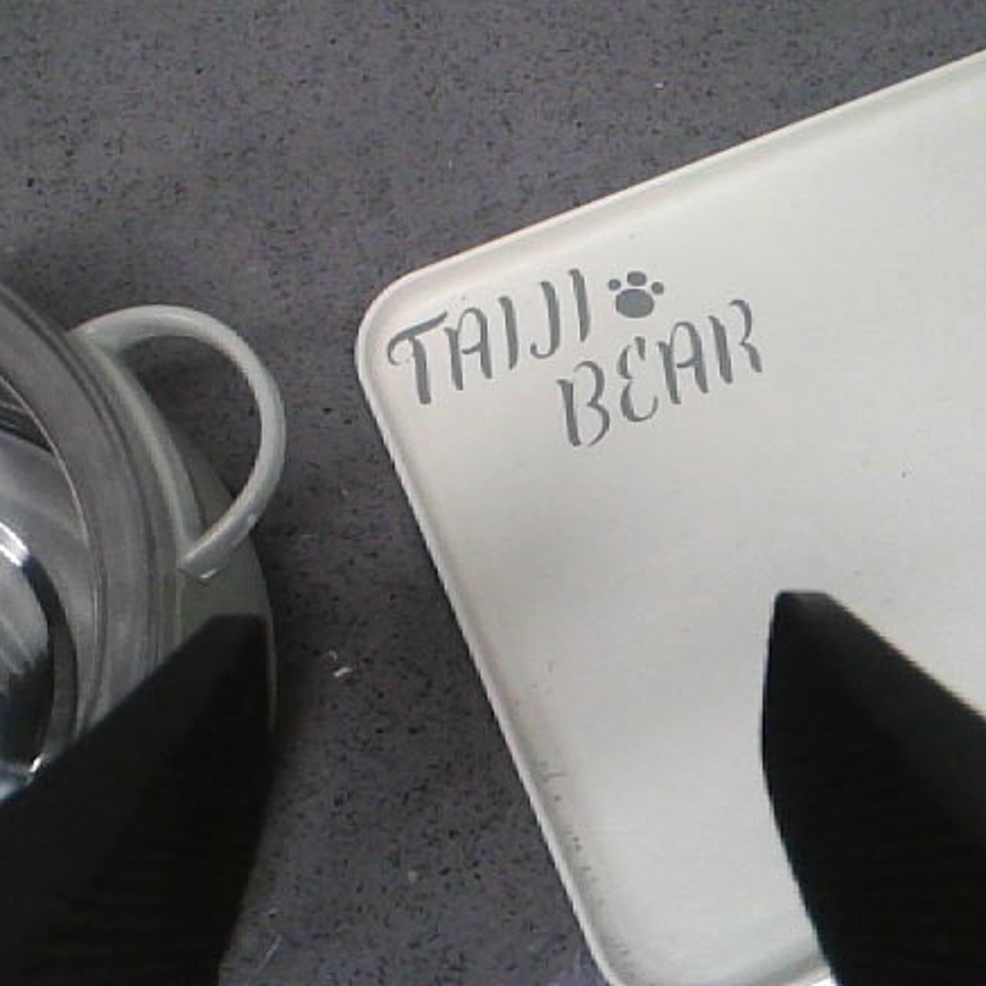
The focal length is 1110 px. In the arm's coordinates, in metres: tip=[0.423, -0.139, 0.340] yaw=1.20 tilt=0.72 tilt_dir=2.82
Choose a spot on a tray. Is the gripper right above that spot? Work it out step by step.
Tray: pixel (910, 355)
Going straight down, the gripper lands at: (516, 752)
Error right in the picture ≈ 0.142 m
Error up in the picture ≈ 0.139 m
Picture right, in the arm's axes = (cos(yaw), sin(yaw)) = (cos(1.20), sin(1.20)) = (0.362, 0.932)
Picture up, in the arm's axes = (-sin(yaw), cos(yaw)) = (-0.932, 0.362)
Move = error right × picture right + error up × picture up = 0.142 × (0.362, 0.932) + 0.139 × (-0.932, 0.362) = (-0.078, 0.183) m
Target = tip + move = (0.423, -0.139) + (-0.078, 0.183) = (0.345, 0.044) m
Length of the move = √((-0.078)² + 0.183²) = 0.199 m
Lined up (within 0.02 m)? 0.199 ≥ 0.02, so no
